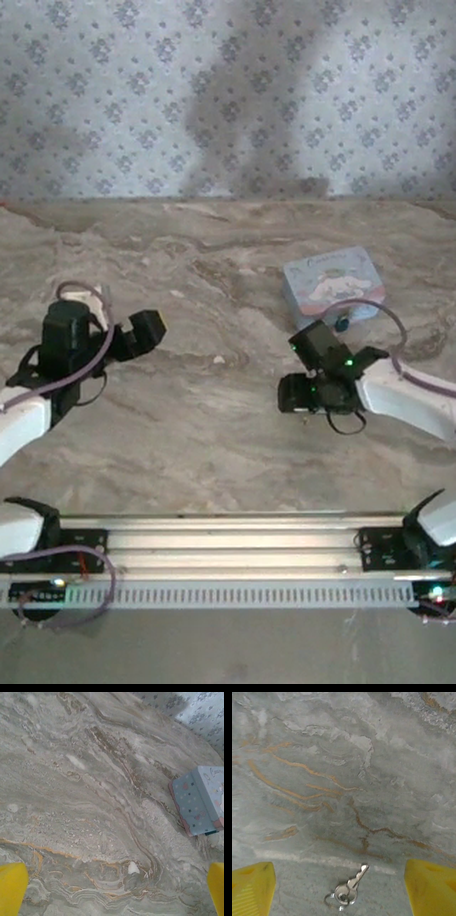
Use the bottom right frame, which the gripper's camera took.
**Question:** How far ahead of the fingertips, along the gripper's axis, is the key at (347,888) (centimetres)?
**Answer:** 1.5 centimetres

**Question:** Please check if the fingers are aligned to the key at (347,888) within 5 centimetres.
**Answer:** yes

